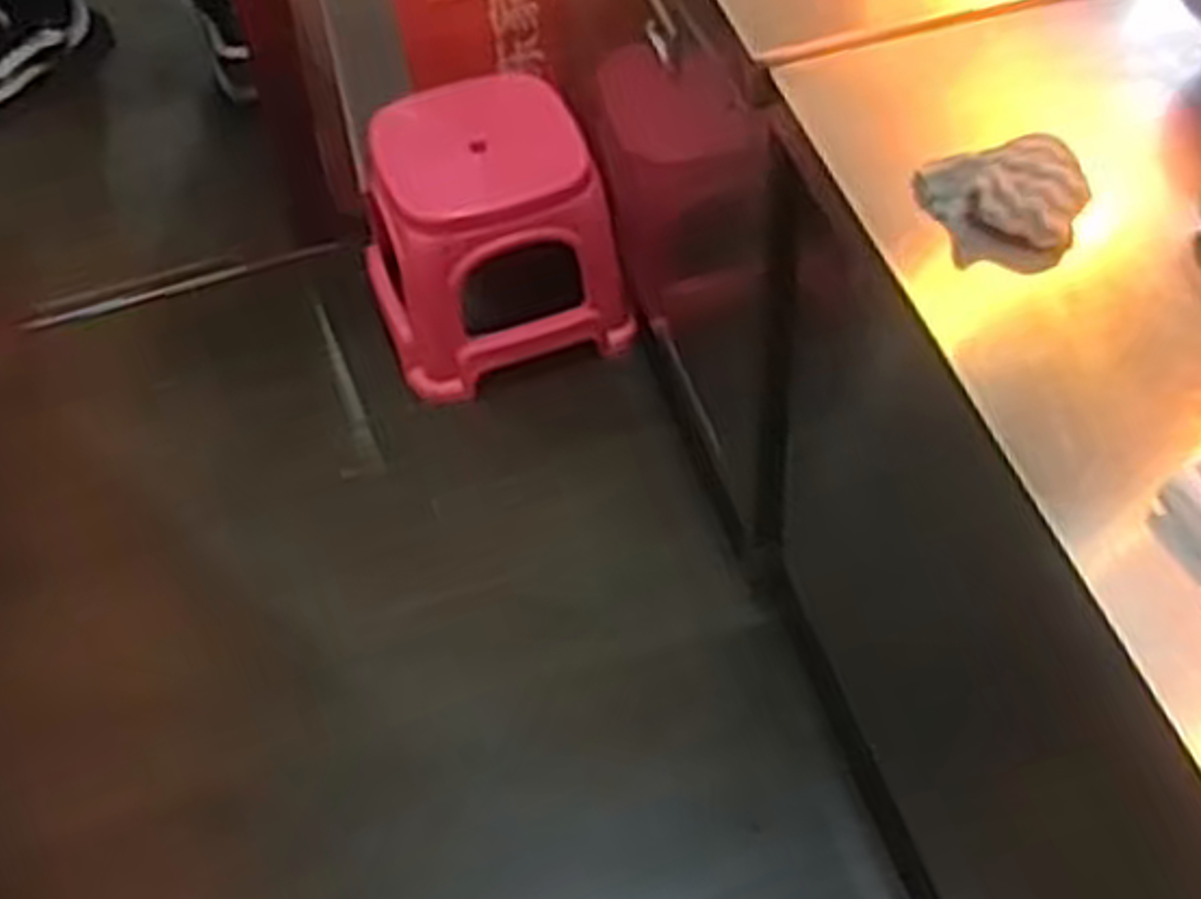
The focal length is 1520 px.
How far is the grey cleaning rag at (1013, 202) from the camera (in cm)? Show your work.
Endpoints: (911, 191), (1093, 191)
Physical size ~ 12.6 cm
Size in pixels = 1093 - 911 = 182 px
Depth = focal length * physical size / size in pixels = 1520 * 12.6 / 182 = 105.2 cm
